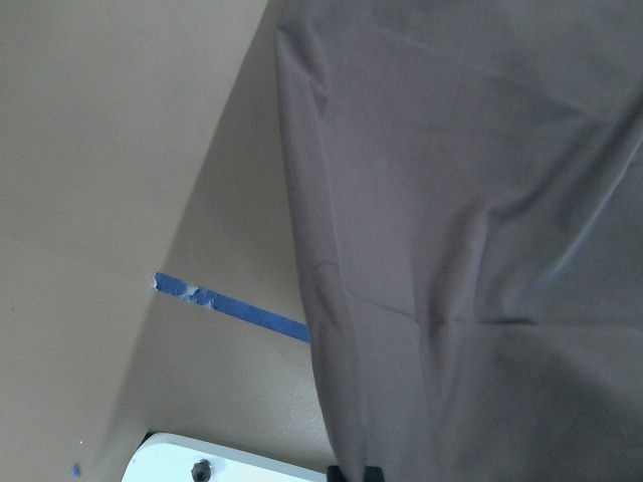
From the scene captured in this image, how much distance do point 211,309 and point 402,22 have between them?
213 millimetres

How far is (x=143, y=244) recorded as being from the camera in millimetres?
268

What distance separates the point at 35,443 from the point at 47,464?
0.01 meters

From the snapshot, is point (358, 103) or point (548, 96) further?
point (548, 96)

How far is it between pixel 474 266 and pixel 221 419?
18.5cm

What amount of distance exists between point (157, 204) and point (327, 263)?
0.12 m

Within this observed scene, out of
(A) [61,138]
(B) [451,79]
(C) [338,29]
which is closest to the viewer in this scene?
(A) [61,138]

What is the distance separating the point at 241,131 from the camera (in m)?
0.28

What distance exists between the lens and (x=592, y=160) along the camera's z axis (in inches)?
12.81

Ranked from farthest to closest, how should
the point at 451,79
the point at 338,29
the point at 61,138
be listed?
the point at 451,79, the point at 338,29, the point at 61,138

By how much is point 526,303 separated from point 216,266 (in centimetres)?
20.3

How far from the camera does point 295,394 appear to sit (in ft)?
0.97

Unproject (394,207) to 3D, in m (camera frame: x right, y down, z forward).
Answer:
(0.045, -0.023, 0.291)

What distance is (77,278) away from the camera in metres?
0.26

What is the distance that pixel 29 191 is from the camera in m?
0.25

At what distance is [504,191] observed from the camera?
31.0 cm

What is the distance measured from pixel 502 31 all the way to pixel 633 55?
104 millimetres

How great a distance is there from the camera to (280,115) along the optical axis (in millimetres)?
252

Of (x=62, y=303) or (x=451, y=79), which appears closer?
(x=62, y=303)

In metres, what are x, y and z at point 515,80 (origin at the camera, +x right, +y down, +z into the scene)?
(0.130, -0.110, 0.314)

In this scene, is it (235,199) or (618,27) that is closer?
(235,199)

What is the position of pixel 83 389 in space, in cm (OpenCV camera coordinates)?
(-13.6, 8.3, 26.7)

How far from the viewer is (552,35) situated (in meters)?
0.31
